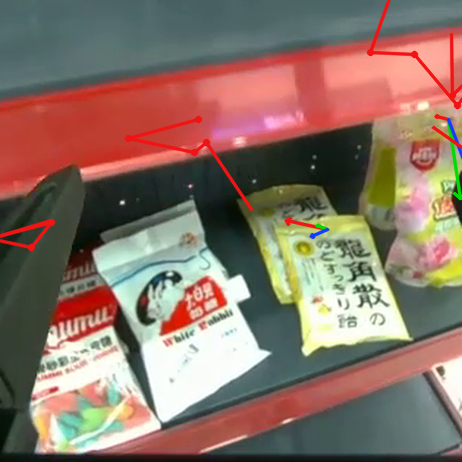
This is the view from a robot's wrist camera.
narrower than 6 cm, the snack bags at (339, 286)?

no

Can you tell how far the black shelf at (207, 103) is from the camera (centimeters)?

The range from the camera to the black shelf at (207, 103) is 22.1 cm.

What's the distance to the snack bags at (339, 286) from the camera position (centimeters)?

The camera sees the snack bags at (339, 286) at a depth of 59.9 cm.

